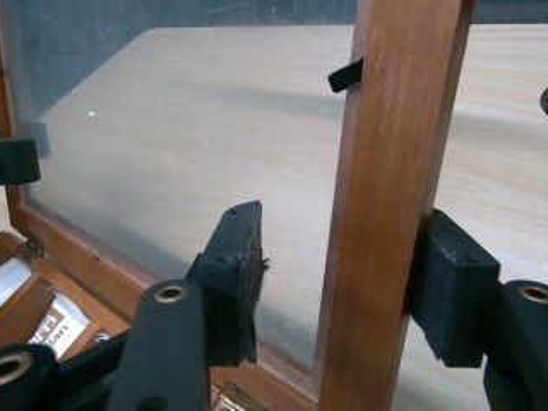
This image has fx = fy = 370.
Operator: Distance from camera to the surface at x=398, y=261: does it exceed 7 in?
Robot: Nope
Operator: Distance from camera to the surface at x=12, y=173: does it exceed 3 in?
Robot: Yep
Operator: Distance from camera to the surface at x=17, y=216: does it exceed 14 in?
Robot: Nope
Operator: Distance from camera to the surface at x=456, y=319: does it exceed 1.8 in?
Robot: Yep
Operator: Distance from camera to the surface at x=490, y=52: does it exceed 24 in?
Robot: Nope
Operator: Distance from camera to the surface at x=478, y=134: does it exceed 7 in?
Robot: Yep
